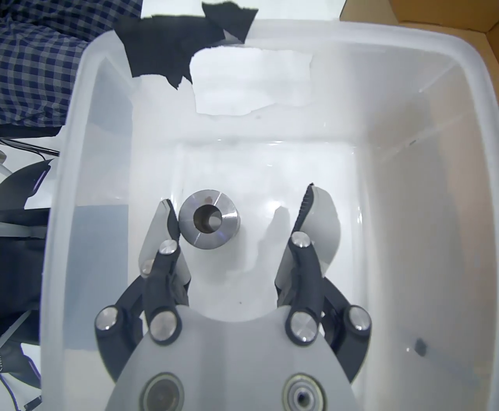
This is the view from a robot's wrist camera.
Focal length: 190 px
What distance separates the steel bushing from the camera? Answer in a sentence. The steel bushing has a depth from the camera of 12.3 centimeters.
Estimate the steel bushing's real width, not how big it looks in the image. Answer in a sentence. The real-world width of the steel bushing is close to 3.6 centimeters.
